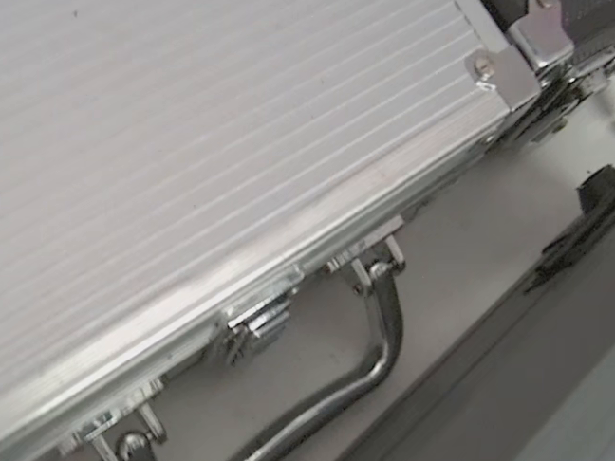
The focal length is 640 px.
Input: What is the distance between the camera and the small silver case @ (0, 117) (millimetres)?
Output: 128 millimetres
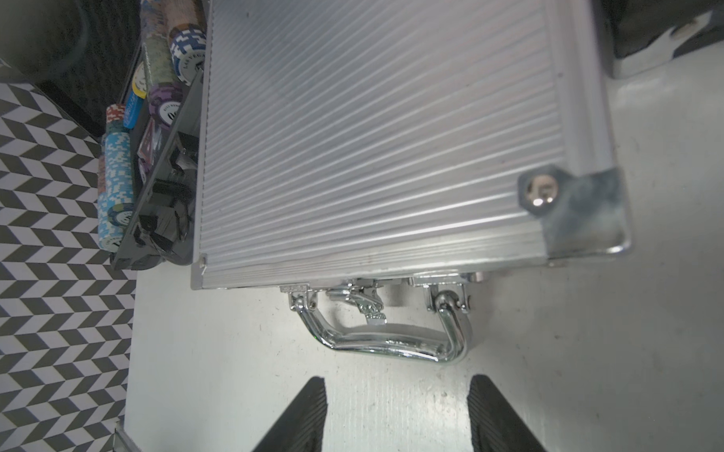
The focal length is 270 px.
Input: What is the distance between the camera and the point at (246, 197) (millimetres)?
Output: 144 millimetres
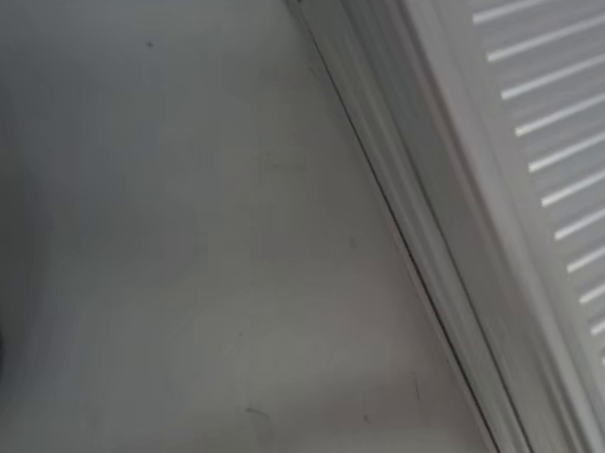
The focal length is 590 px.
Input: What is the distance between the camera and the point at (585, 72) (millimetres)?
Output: 82 millimetres
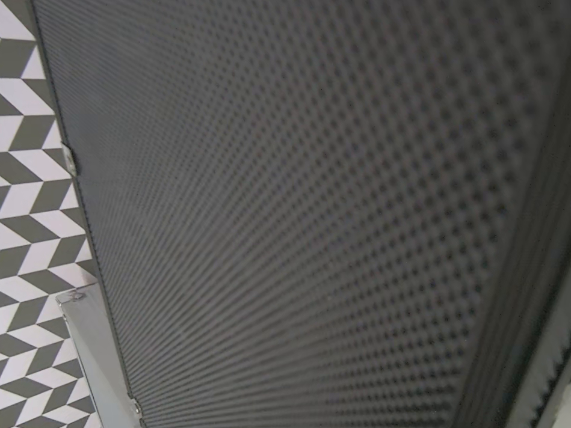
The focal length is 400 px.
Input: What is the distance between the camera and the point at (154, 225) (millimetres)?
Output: 128 millimetres
